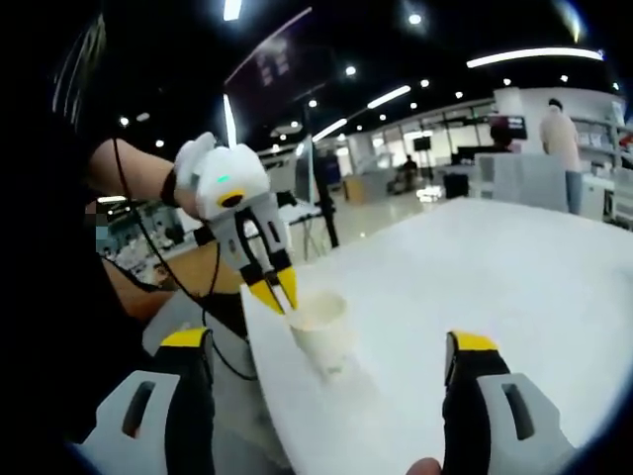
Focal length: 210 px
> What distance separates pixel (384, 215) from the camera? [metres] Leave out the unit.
4.17
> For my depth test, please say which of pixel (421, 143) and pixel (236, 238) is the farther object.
pixel (421, 143)
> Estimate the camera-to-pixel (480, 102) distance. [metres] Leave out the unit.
3.41
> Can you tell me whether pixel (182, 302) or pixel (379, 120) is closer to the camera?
pixel (182, 302)
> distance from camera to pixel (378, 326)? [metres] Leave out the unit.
0.34
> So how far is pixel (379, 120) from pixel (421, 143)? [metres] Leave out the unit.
1.74
